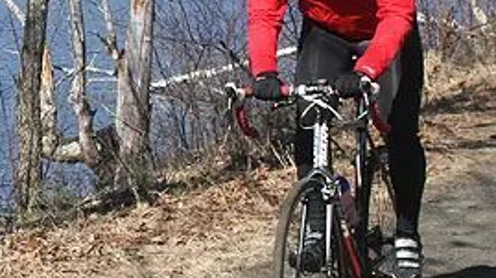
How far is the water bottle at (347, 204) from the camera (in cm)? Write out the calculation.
Endpoints: (342, 176), (353, 227)
True size ~ 20.2 cm
Size in the image = sqrt((353 - 342)**2 + (227 - 176)**2) = 52 px
Focal length ~ 1500 px
Depth = focal length * true size / size in the image = 1500 * 20.2 / 52 = 582.7 cm
